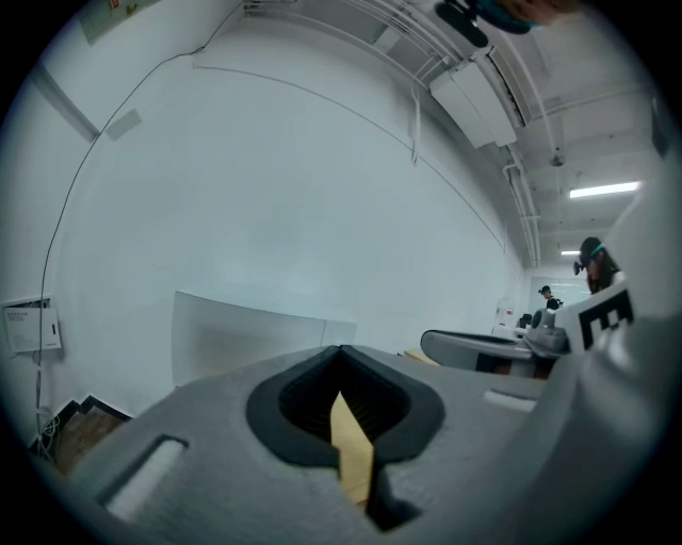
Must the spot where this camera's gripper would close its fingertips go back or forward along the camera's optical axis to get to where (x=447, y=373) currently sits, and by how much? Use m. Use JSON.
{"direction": "back", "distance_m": 0.047}

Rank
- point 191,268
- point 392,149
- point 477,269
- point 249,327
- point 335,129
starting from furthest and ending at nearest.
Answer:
point 477,269 → point 392,149 → point 335,129 → point 191,268 → point 249,327

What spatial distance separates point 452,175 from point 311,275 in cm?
162.3

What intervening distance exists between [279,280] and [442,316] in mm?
1165

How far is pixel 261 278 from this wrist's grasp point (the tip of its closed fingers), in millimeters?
594

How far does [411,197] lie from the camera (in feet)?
3.161

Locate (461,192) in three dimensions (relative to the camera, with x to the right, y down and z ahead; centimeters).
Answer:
(121.2, -77.4, 130.1)

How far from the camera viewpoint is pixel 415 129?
1012 millimetres

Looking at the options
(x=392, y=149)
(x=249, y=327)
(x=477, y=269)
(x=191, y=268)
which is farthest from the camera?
(x=477, y=269)

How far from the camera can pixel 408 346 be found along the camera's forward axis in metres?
0.933

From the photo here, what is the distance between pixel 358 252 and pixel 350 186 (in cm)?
34.7

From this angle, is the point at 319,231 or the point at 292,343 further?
the point at 319,231

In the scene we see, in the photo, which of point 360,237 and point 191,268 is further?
point 360,237

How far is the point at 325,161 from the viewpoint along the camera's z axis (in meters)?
0.723

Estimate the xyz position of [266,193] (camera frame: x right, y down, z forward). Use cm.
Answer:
(-31.4, -32.4, 61.3)

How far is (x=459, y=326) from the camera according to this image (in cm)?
120.6

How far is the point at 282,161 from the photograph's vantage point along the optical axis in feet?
2.089

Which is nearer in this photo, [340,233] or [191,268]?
[191,268]

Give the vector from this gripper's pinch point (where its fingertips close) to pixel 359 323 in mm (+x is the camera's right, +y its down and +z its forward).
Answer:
(88, 222, 684)

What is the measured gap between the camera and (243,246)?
0.578 m

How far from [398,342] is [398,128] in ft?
4.989

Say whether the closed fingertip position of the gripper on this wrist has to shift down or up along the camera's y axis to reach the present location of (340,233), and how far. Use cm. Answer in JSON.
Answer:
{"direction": "up", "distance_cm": 22.3}

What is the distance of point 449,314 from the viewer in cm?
112.4

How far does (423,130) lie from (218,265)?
1860 millimetres

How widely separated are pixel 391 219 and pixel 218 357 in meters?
0.954

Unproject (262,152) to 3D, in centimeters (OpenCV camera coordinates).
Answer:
(-35.5, -53.2, 59.7)

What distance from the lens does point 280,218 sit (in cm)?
64.1
